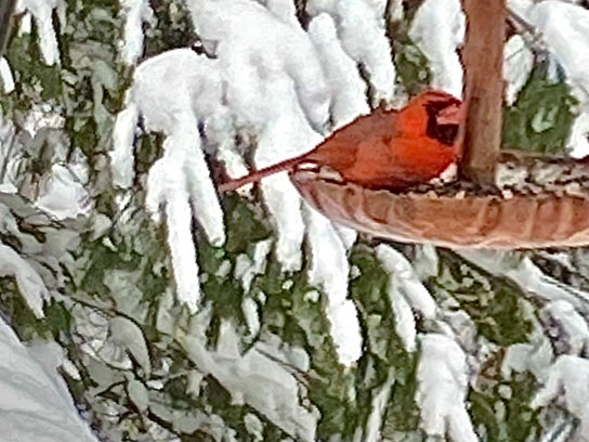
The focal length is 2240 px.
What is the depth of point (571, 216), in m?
1.814
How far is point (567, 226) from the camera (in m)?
1.822
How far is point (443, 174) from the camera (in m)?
1.937
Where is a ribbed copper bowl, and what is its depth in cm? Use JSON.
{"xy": [500, 210], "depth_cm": 178.2}
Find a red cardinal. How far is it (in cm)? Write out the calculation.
Location: (383, 145)
Edges: (219, 189), (459, 126)
Span in the image = √((459 - 219)² + (189 - 126)²) = 248 px
True span ≈ 21.5 cm
Depth = focal length × true span / span in the image = 2240 × 21.5 / 248 = 194.2 cm
